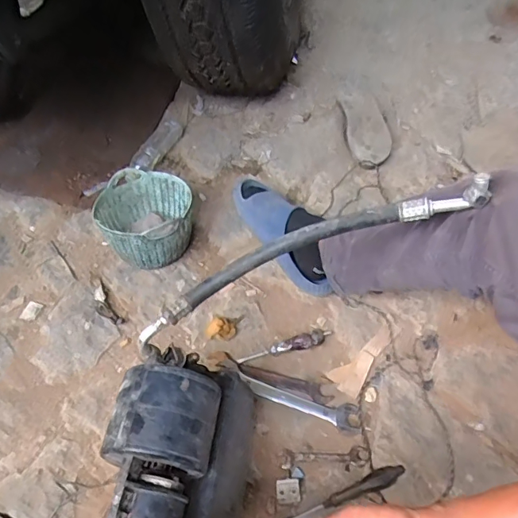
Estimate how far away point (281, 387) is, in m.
0.842
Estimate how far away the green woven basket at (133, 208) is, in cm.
100.1
